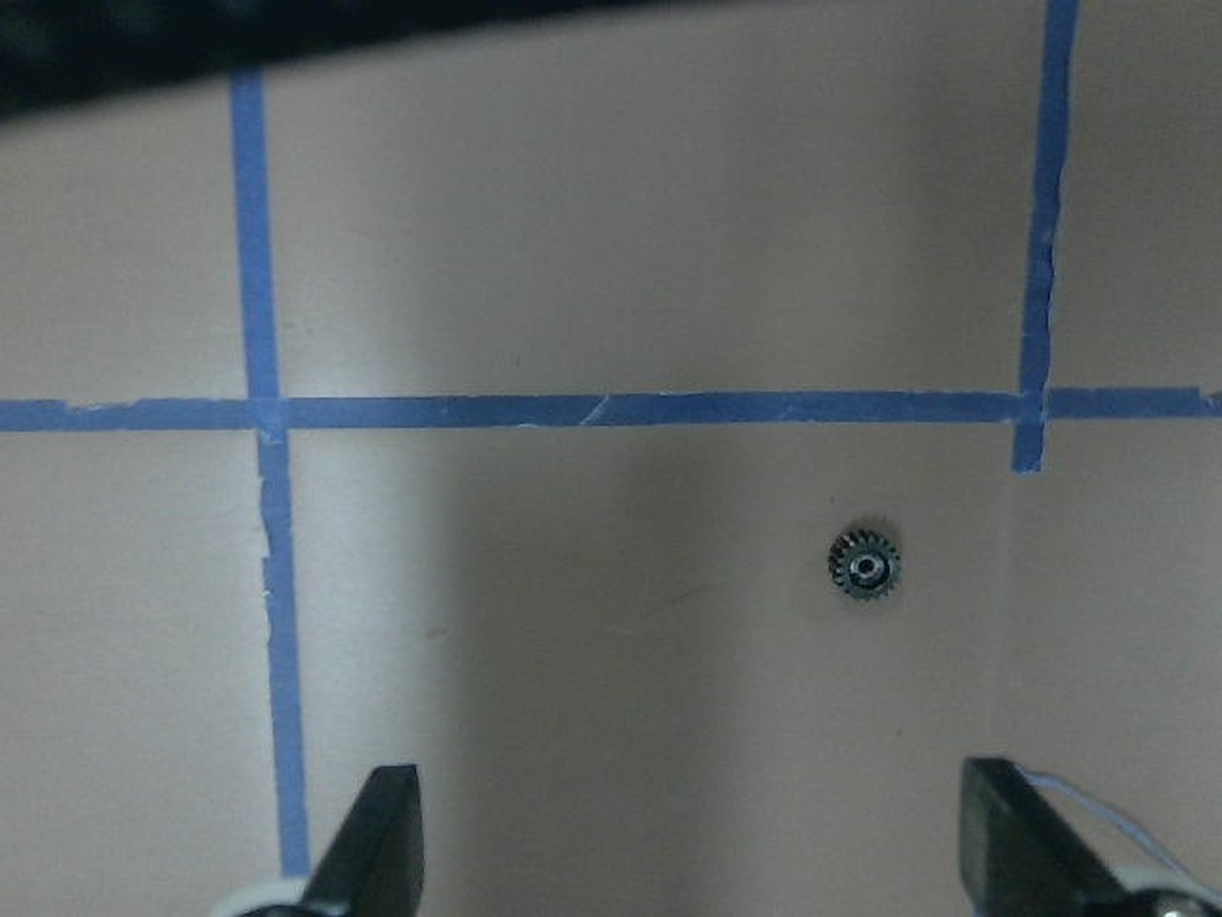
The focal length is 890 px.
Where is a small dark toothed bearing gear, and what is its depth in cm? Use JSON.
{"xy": [863, 562], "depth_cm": 29.1}
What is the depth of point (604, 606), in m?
0.29
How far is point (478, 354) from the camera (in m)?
0.28
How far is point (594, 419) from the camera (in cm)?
28.4
